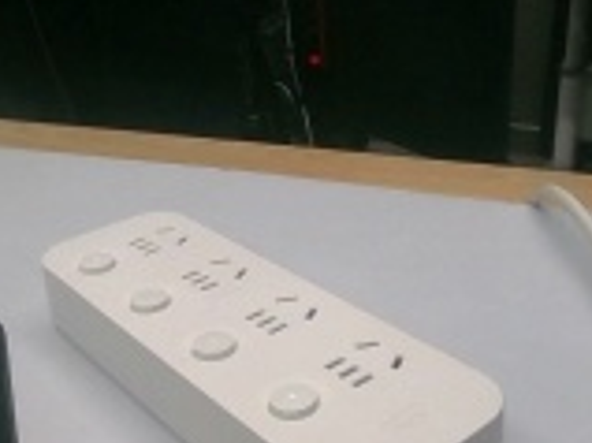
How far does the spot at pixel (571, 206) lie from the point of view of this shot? 0.375 m
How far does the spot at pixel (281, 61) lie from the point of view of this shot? 2.163 m
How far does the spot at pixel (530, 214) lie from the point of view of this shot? 0.414 m
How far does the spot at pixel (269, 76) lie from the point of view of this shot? 2.109 m
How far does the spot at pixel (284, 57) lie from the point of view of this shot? 2.166 m
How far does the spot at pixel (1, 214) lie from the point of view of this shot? 0.467 m
